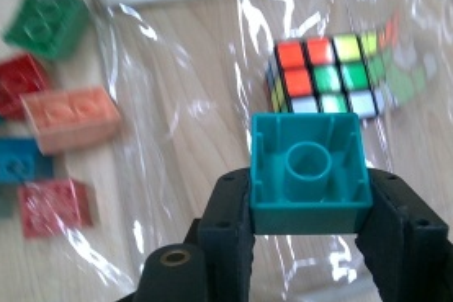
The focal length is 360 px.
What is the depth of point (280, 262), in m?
0.25
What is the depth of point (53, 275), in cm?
22.3
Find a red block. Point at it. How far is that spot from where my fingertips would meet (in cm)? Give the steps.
Where the fingertips would meet: at (305, 198), depth ~ 11.2 cm
Red block: at (54, 209), depth ~ 21.2 cm
Ahead = object depth - fingertip depth = 21.2 - 11.2 = 10.0 cm
Right of the fingertips ~ -14.3 cm
Down from the fingertips ~ 1.4 cm
Total distance = sqrt(ahead**2 + right**2 + down**2) = sqrt(10.0**2 + (-14.3)**2 + 1.4**2) = 17.5 cm
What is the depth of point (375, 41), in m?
0.22
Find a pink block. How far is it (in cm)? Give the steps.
Position in the image: (74, 118)
Opposite edges: (67, 92), (80, 147)
Size in the image = sqrt((80 - 67)**2 + (147 - 92)**2) = 57 px
True size ~ 3.6 cm
Depth = focal length * true size / size in the image = 360 * 3.6 / 57 = 22.7 cm
